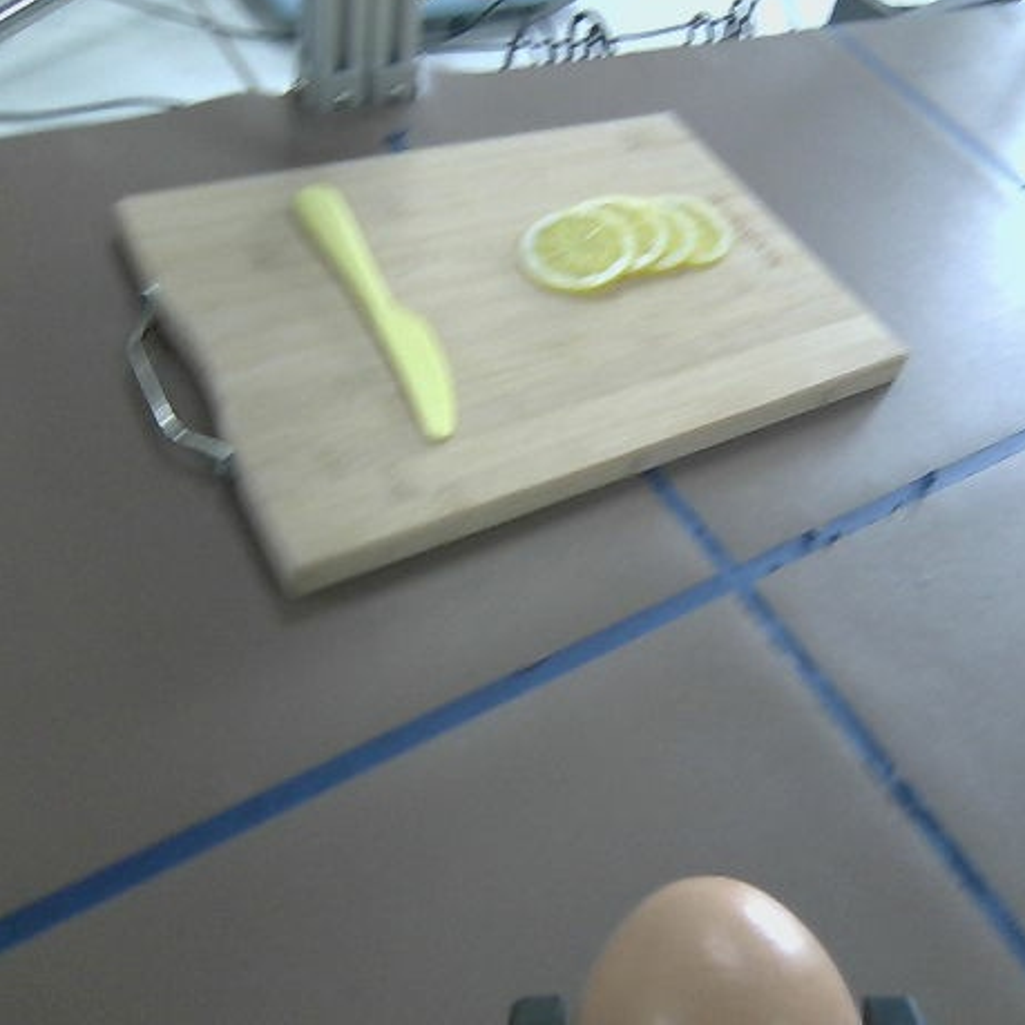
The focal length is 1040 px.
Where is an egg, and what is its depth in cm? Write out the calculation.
Pixel: (709, 952)
Edge pixels: (601, 950), (825, 950)
Size in the image = 825 - 601 = 224 px
Real size ≈ 3.4 cm
Depth = focal length · real size / size in the image = 1040 · 3.4 / 224 = 15.8 cm
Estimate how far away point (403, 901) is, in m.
0.328
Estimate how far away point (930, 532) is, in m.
0.487
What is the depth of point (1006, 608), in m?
0.464
